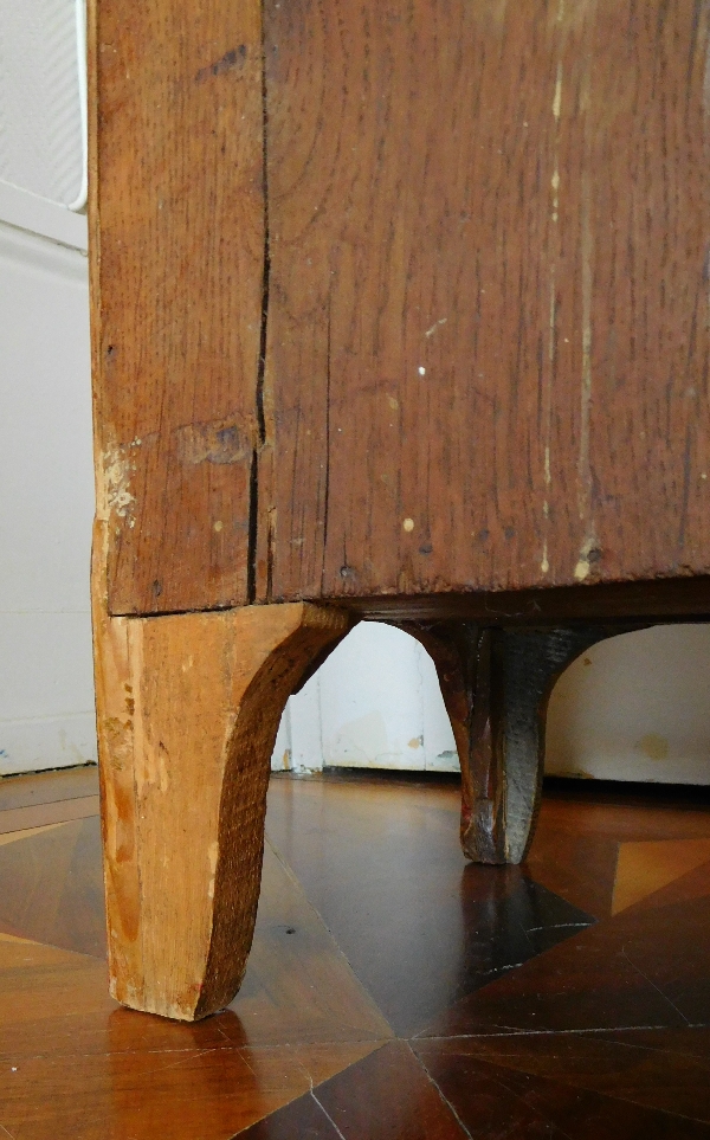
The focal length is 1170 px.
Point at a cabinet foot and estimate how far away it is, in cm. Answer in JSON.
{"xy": [191, 789], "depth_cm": 42.1}
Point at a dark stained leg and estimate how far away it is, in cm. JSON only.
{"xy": [501, 721], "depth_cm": 65.2}
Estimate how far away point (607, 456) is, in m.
0.340
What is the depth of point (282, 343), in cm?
39.1
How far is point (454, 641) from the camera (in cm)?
63.8
